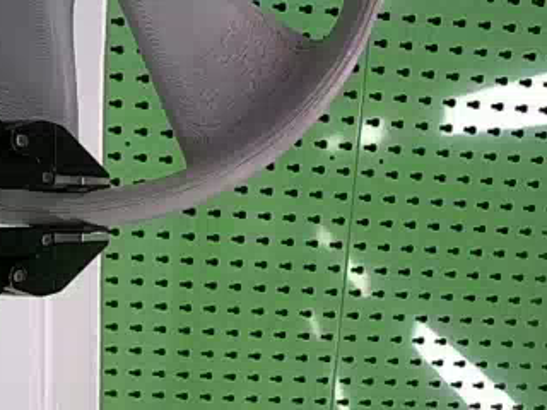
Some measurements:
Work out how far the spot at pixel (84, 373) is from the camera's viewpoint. ~0.674m.
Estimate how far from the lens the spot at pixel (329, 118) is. ~0.731m.
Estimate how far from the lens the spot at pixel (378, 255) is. ~0.768m.
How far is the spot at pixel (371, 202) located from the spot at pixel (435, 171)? ~0.144m.
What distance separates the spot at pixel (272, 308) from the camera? ~0.757m.
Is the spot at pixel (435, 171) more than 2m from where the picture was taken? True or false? False.
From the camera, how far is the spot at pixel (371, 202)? ~0.756m.
